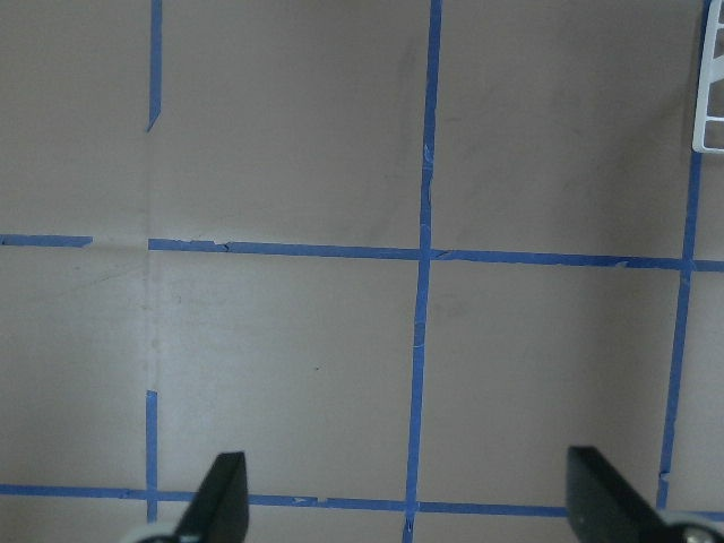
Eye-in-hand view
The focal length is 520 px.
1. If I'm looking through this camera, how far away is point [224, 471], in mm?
133 mm.
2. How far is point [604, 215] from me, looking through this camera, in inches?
18 in.
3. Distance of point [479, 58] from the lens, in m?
0.46 m.
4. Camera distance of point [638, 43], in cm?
45 cm.
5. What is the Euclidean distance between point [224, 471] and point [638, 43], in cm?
49 cm.
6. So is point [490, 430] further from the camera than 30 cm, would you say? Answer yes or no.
Yes.
